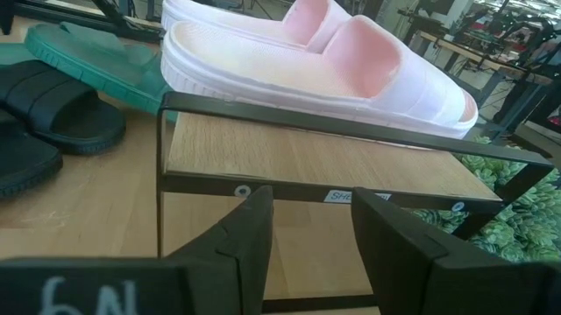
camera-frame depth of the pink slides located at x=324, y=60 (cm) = 23.0
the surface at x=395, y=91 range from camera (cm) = 17.4
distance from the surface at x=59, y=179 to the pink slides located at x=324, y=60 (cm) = 28.1
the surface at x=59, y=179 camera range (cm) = 28.1
